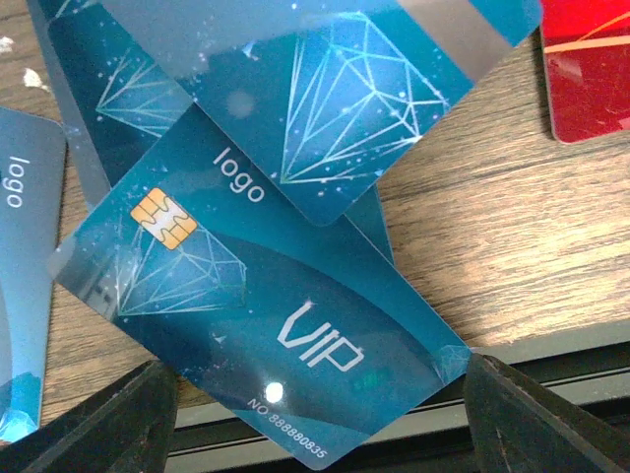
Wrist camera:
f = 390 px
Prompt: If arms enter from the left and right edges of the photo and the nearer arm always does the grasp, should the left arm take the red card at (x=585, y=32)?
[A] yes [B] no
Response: [B]

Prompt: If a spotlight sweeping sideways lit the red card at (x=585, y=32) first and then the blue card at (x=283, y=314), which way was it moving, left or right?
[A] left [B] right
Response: [A]

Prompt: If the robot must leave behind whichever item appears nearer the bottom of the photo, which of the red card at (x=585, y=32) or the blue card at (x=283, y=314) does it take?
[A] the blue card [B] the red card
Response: [B]

